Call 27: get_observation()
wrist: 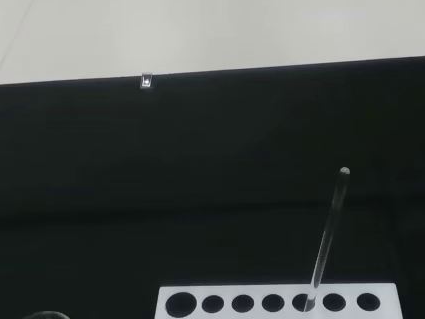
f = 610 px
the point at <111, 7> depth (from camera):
282 cm
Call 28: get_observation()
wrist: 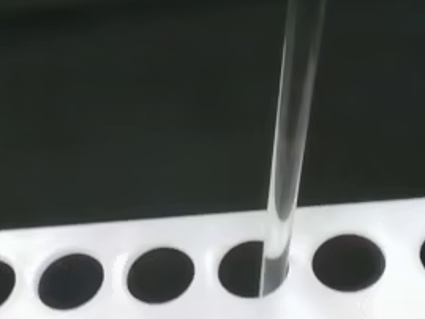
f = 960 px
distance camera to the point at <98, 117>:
45 cm
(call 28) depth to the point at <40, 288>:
30 cm
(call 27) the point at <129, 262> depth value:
74 cm
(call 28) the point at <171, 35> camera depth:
48 cm
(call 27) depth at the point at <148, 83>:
104 cm
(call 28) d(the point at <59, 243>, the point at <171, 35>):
19 cm
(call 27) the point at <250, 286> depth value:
60 cm
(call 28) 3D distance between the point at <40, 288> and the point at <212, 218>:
6 cm
